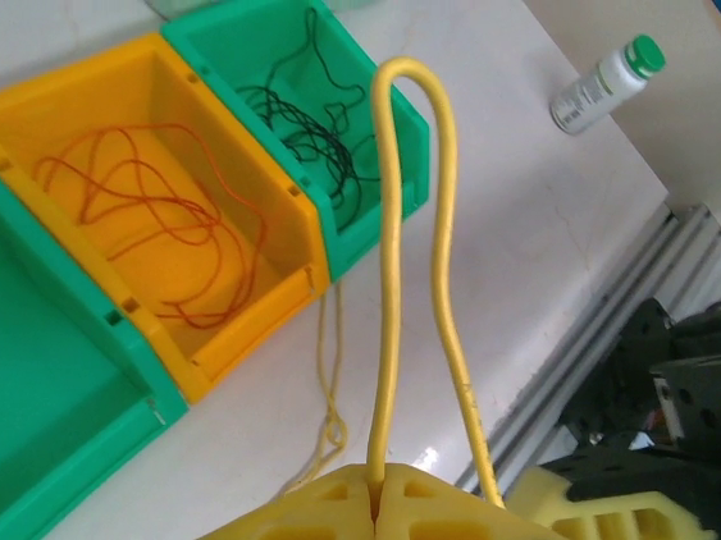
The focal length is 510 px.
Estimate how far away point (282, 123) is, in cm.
39.7
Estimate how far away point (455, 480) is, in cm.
37.0
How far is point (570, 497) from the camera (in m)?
0.151
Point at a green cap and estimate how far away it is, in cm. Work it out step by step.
Location: (646, 55)
Edges: (633, 41), (656, 72)
Size in the image = √((656 − 633)² + (72 − 41)²) = 39 px
Physical size ≈ 3.7 cm
Depth = focal length × physical size ÷ size in the image = 510 × 3.7 ÷ 39 = 48.4 cm
